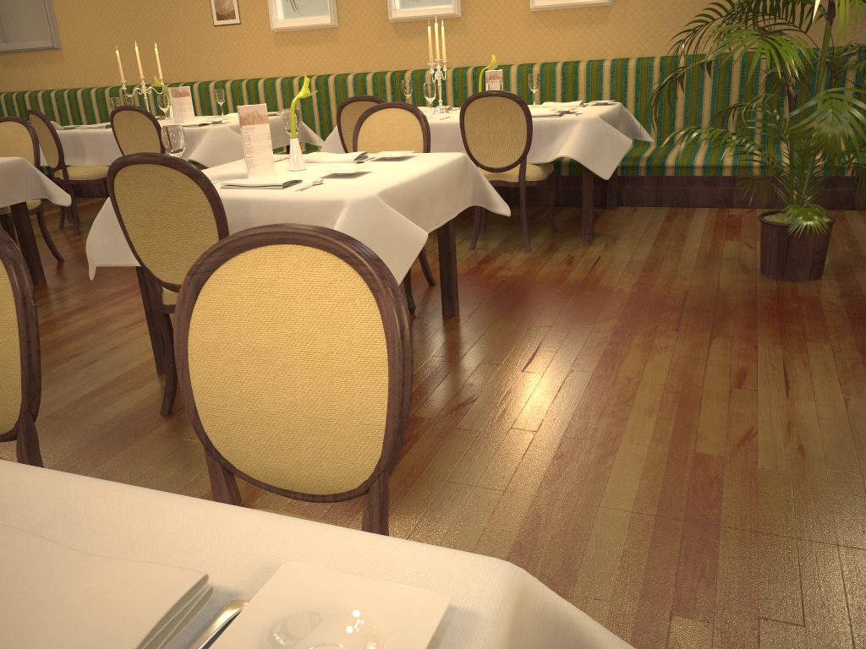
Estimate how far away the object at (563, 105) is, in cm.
526.8
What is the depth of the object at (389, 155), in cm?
327.7
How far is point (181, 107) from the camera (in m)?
5.982
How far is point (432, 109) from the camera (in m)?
5.577
